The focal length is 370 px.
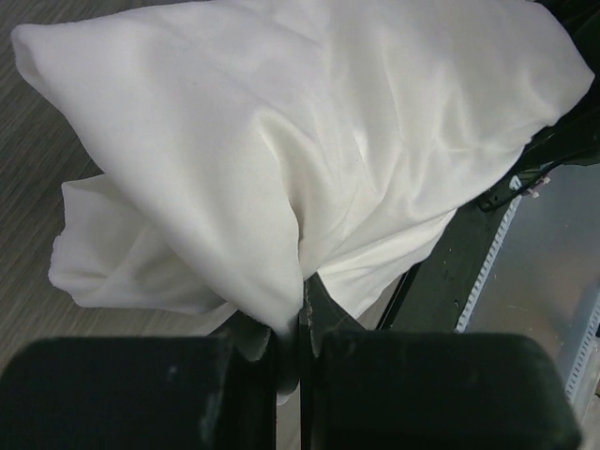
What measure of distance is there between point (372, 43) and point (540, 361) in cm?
12.3

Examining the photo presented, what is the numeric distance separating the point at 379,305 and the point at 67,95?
386mm

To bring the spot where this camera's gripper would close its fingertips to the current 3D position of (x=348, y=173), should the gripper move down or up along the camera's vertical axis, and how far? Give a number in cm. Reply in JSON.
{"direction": "up", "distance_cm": 3.6}

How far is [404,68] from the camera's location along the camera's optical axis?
0.13 meters

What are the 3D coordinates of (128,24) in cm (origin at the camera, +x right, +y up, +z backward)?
(-4.7, 5.6, -10.0)

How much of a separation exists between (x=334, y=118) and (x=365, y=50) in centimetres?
2.9

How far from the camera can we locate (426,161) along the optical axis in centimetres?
14.5

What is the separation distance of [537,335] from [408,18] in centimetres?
64.1

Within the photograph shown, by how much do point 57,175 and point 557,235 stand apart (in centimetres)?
70.4

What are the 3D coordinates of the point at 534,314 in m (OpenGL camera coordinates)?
(0.381, -0.143, -0.594)

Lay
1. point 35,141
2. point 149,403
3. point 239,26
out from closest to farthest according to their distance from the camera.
point 149,403 → point 239,26 → point 35,141

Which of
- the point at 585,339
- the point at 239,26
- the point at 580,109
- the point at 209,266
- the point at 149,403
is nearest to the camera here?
the point at 149,403

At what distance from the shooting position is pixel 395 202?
14.3 cm

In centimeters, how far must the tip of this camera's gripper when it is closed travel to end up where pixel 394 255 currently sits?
5.0

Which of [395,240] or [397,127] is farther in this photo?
[395,240]

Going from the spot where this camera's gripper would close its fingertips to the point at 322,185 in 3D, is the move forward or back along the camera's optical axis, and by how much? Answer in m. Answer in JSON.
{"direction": "back", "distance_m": 0.039}

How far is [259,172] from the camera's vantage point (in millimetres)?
99

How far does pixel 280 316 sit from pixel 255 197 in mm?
32

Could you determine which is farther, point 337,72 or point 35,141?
point 35,141

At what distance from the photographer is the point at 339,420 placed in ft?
0.10

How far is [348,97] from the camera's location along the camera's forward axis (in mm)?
128

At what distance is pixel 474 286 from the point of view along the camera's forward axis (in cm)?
50.8

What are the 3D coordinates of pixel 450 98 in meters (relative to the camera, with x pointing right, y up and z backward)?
(0.058, 0.050, -0.142)

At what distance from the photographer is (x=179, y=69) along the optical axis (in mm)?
100

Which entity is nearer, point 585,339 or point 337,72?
point 337,72

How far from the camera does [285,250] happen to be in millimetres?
101

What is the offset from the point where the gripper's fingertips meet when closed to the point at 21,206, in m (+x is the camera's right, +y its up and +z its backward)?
(-0.189, 0.032, -0.101)
